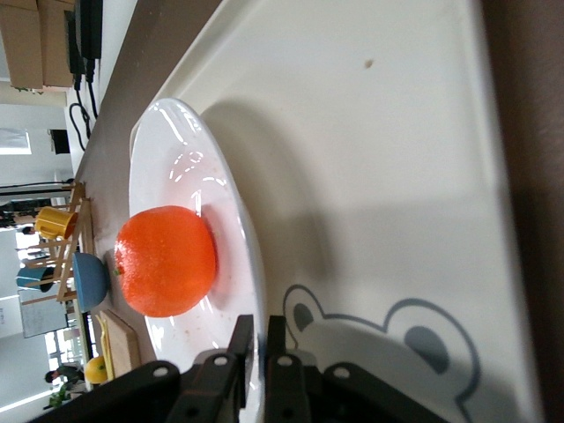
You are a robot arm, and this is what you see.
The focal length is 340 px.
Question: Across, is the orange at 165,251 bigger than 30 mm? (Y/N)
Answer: Y

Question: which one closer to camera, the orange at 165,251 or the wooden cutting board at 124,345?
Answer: the orange

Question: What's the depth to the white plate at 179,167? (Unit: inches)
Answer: 9.2 in

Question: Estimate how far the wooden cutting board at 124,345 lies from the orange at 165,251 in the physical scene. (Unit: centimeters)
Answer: 48.3 cm

